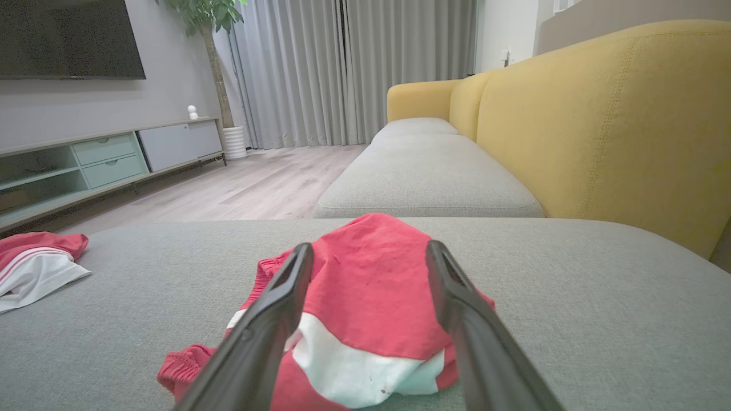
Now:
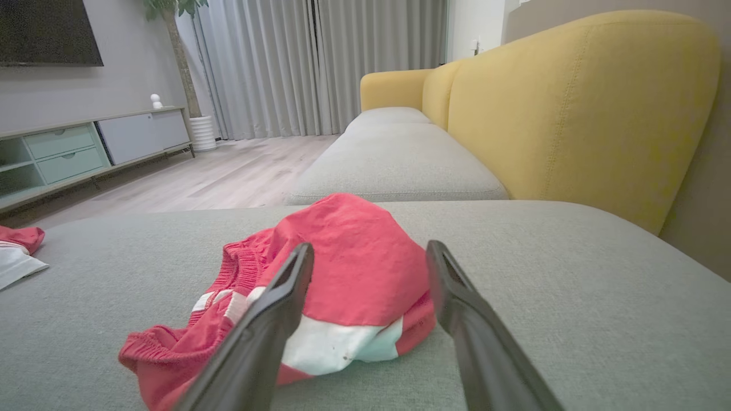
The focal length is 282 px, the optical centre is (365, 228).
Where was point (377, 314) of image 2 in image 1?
[418, 346]
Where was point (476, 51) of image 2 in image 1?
[506, 62]
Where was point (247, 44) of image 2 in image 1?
[279, 58]
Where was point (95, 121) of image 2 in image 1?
[136, 130]
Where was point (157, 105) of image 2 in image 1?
[194, 116]
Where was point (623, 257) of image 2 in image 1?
[678, 287]
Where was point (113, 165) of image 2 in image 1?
[151, 172]
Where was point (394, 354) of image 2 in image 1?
[434, 388]
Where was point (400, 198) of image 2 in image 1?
[429, 213]
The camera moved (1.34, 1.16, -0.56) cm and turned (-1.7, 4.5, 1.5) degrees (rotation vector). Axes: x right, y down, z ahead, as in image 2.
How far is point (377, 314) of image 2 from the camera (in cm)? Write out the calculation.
Same point in image 1: (418, 346)
Lens distortion: small
With the camera's turn undone = (418, 346) rotated by (1.7, -4.5, -1.5) degrees = (398, 334)
Parallax in x = 398 - 377 = 21 px
Pixels from centre = 398 - 365 = 33 px
Depth = (focal length * move right - pixels from centre * move ahead) / parallax = (282 * 1.34 - 33 * (-0.56)) / 21 = (377.88 - (-18.48)) / 21 = 396.36 / 21 = 18.9 cm
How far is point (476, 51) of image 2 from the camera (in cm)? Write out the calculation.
Same point in image 1: (506, 62)
Lens distortion: small
With the camera's turn undone = (506, 62) rotated by (1.7, -4.5, -1.5) degrees = (477, 53)
Parallax in y = 53 - 51 = 2 px, too small to triangulate
Depth: about 202.0 cm
